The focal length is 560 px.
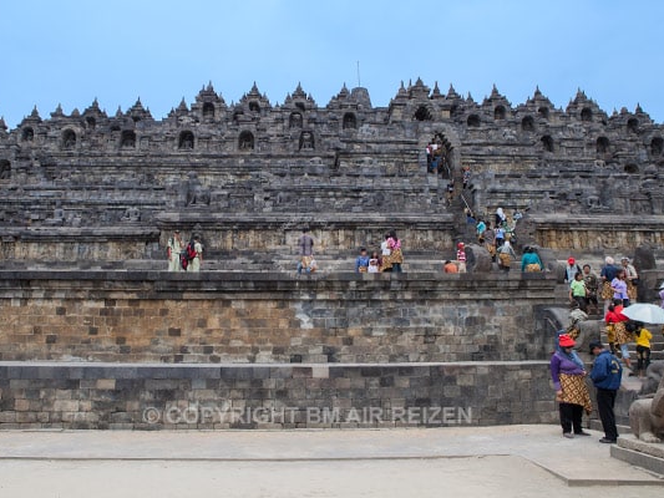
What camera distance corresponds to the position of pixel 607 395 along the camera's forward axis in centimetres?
802

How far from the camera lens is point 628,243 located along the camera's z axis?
19.4m

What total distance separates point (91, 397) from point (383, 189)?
13433 millimetres

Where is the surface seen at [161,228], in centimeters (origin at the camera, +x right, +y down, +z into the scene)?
(-541, -65, 1769)

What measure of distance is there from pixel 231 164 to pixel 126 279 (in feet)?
62.1

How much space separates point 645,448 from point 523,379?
3676 mm

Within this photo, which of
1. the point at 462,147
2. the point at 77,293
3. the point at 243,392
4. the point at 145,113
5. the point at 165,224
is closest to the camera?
the point at 243,392

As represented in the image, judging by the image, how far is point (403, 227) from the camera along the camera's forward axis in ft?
60.1

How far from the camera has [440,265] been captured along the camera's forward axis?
16779 millimetres

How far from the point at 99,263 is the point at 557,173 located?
731 inches

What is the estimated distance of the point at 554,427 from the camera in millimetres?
9354

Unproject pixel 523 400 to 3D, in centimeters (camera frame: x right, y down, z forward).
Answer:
(324, 256, 972)

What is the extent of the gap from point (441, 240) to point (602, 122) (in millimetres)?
31007

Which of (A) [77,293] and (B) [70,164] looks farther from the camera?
(B) [70,164]

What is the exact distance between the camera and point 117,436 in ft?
27.9

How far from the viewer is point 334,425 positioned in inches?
365

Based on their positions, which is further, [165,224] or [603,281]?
[165,224]

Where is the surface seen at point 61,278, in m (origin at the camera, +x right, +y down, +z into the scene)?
(-5.70, 0.62, 11.67)

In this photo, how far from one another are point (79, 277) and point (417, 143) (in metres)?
19.9

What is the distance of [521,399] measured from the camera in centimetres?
971

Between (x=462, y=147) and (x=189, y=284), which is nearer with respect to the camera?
(x=189, y=284)

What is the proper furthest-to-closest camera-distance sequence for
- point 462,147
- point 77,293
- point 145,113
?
point 145,113 → point 462,147 → point 77,293

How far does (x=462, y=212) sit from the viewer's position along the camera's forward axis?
19635 mm
